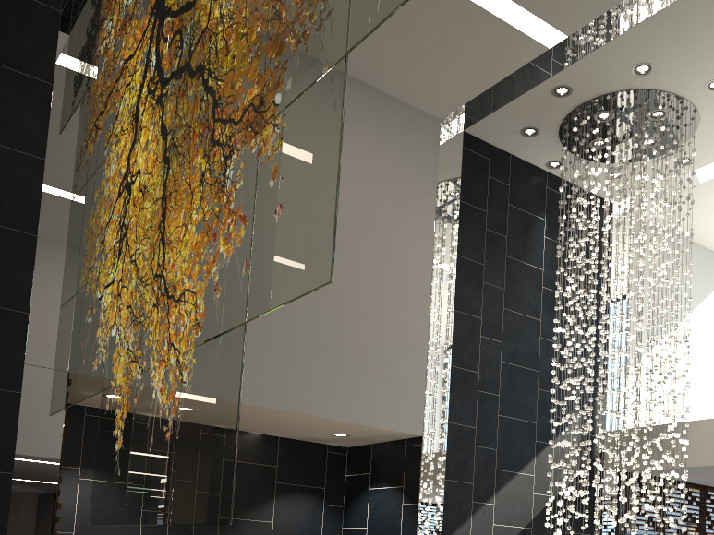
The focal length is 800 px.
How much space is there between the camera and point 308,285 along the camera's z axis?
2.01 meters

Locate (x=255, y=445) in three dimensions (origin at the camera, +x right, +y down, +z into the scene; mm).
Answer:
(-1015, 1713, 7772)

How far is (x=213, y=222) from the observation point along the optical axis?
8.68ft

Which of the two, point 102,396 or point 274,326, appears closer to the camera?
point 102,396

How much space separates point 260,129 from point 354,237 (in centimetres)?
501

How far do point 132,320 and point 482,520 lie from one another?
17.4 feet

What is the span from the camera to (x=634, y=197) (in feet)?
26.4

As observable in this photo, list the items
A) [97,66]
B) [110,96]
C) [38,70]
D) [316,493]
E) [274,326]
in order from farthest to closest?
[316,493] → [274,326] → [38,70] → [97,66] → [110,96]

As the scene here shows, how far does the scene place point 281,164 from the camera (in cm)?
231

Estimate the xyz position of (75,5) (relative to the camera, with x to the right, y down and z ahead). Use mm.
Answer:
(-1614, -1439, 5227)

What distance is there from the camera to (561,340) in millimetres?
8736

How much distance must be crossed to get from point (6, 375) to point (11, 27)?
244cm

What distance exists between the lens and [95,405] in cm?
694

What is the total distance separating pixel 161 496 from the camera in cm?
254

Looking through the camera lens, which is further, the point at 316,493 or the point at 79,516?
the point at 316,493

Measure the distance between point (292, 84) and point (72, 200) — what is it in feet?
8.07

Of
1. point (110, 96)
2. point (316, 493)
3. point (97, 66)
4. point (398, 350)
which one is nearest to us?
point (110, 96)

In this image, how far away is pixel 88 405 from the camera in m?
6.97

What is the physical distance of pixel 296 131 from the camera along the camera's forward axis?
2.27 meters

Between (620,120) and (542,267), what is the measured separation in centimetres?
160

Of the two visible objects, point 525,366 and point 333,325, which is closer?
point 333,325

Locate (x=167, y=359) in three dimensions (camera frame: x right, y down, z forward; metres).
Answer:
(-0.65, 0.31, 2.75)

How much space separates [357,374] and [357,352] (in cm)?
20
